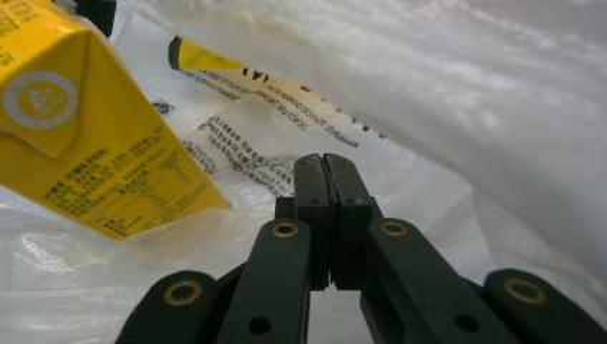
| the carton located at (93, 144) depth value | 9 centimetres |
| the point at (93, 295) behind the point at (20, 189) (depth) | 6 centimetres |
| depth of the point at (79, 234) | 16 centimetres |
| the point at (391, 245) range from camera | 7 centimetres |
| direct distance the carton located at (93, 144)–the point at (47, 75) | 2 centimetres |
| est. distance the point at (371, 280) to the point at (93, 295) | 14 centimetres |
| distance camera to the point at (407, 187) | 15 centimetres |
